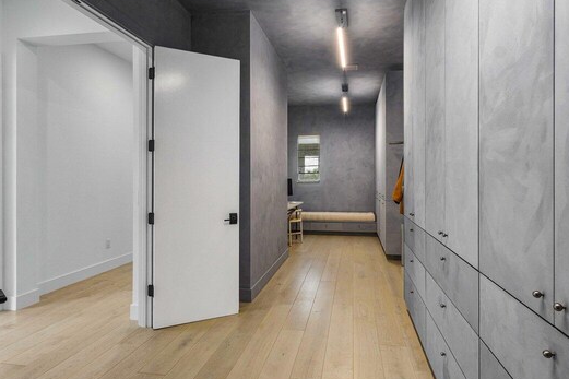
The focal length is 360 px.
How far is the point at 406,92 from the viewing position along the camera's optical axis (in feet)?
10.9

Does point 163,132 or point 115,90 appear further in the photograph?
point 115,90

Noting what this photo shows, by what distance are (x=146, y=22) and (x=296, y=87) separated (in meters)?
4.33

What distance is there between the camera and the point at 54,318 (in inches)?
134

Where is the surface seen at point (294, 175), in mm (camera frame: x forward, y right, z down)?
(9083, 254, -358)

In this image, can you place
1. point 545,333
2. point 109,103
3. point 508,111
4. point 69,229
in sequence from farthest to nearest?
point 109,103
point 69,229
point 508,111
point 545,333

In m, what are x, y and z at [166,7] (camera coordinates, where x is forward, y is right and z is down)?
(3.41, -1.09, -1.70)

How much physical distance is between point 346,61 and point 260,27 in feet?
5.52

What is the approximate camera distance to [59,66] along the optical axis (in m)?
4.38

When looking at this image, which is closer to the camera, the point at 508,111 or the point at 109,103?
the point at 508,111

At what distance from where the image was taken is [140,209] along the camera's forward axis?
10.5 feet

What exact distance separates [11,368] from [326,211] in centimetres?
695

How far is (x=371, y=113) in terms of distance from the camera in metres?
8.67

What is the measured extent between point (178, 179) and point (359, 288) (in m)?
2.43

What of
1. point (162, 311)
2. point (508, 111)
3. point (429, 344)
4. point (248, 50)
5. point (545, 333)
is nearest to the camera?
point (545, 333)

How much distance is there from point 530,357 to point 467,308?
1.85 feet

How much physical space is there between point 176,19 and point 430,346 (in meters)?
3.63

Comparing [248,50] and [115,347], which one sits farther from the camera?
[248,50]

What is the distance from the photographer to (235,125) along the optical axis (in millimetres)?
3454

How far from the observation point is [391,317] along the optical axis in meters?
3.34

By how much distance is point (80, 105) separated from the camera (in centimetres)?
475

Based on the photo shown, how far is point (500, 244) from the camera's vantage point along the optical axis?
4.10ft

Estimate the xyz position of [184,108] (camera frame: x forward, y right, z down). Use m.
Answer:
(3.21, -0.88, -0.71)
